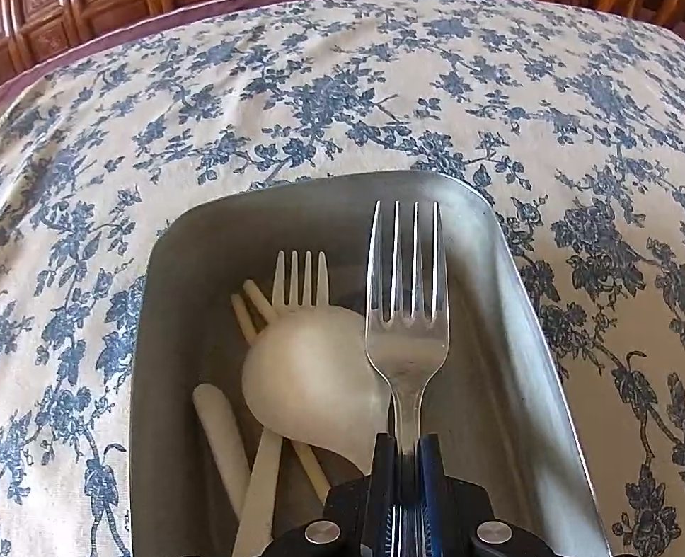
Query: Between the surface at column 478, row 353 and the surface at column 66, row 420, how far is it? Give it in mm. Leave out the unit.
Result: 192
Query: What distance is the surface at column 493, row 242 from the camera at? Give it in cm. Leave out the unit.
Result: 14.5
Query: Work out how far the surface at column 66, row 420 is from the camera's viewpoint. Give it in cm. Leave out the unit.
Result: 17.0
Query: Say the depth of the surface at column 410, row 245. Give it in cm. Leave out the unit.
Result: 15.5
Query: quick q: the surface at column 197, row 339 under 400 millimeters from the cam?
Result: Yes
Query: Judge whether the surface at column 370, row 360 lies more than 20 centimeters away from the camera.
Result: No
